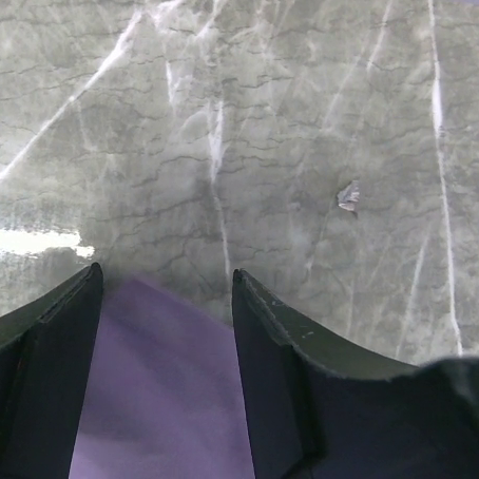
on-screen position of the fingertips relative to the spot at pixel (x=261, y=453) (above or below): Above.
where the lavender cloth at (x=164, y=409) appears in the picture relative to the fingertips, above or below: Below.
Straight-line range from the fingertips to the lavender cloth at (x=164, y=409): 2 inches.
